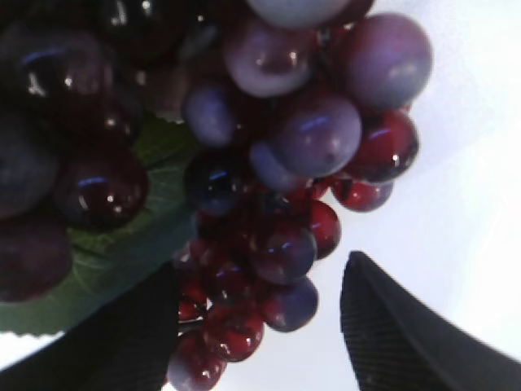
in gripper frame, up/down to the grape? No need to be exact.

Jog 36 mm up.

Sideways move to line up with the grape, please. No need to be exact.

3 mm right, more or less.

